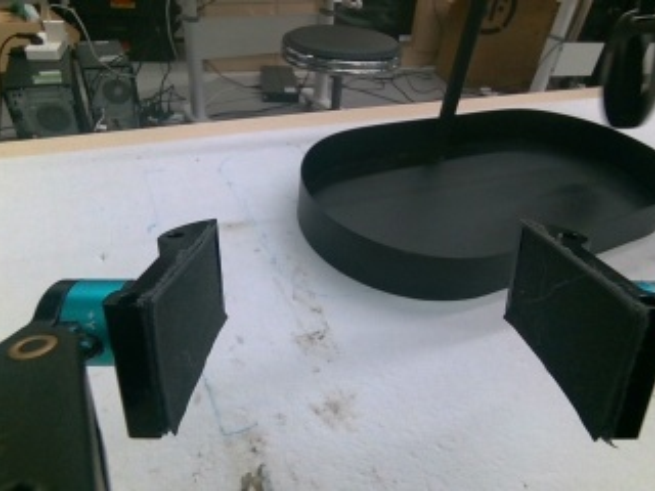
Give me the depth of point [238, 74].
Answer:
Around 2416 millimetres.
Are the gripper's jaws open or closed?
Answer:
Open
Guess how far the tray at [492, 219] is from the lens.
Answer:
Around 306 millimetres.
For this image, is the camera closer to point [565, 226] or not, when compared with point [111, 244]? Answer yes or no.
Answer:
No.
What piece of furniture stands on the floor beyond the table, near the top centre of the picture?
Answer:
A round stool
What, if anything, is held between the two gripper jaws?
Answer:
The gripper isn't holding anything.
